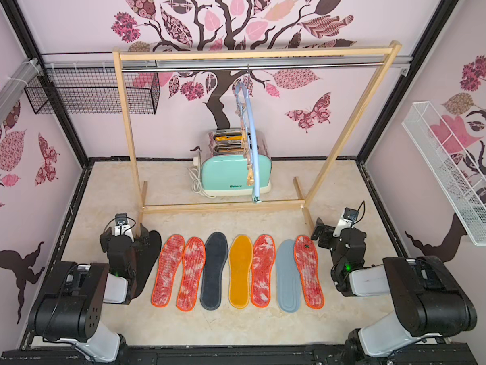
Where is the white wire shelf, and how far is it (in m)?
(480, 210), 0.682 m
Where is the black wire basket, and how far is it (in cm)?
(82, 96), 107.6 cm
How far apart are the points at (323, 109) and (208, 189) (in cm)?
53.3
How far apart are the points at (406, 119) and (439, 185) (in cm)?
25.2
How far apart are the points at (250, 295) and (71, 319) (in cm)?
55.4
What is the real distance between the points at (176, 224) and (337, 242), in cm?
53.7
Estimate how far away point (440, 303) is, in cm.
46.1
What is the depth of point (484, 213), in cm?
67.5
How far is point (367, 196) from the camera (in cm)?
112.6
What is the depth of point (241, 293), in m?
0.881
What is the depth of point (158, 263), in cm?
93.3
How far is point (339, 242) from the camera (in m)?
0.760
